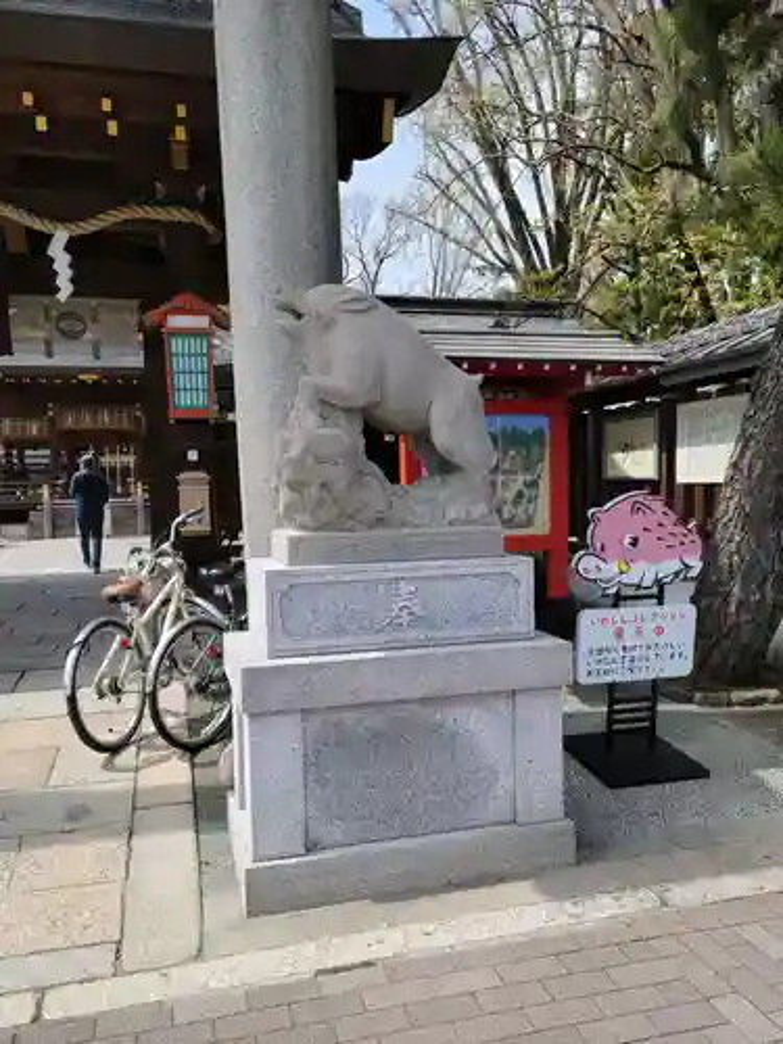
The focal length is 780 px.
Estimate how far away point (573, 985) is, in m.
2.83
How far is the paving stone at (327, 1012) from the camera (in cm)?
272.5
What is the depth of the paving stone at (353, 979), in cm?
287.5
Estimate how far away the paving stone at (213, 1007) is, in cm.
275.2
